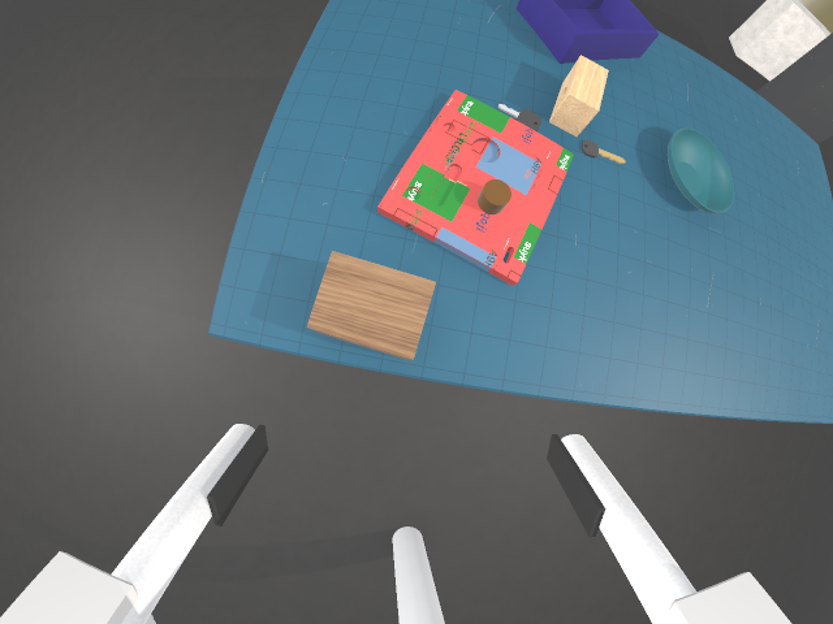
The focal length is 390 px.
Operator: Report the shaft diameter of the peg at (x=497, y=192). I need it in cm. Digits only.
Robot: 2.3
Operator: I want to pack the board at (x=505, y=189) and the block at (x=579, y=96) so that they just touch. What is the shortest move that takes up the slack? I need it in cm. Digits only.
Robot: 3.1
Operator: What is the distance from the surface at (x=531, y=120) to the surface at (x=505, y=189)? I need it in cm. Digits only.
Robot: 11.0
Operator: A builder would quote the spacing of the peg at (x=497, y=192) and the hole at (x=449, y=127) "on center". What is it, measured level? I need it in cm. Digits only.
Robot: 8.0
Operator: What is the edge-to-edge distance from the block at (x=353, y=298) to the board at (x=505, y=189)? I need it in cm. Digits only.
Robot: 4.2
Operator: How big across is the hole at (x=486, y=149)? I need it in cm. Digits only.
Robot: 2.6
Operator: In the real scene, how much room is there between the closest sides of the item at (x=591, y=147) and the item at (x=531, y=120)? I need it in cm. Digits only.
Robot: 4.8
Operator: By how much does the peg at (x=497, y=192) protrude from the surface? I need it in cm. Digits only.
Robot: 2.0
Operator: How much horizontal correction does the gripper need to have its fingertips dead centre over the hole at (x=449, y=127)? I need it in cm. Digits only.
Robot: 23.5
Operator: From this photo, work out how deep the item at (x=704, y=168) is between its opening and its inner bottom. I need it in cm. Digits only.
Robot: 2.9
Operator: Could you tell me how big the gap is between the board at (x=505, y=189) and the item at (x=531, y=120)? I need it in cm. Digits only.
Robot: 0.5
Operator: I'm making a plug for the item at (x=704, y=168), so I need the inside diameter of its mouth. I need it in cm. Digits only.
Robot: 10.2
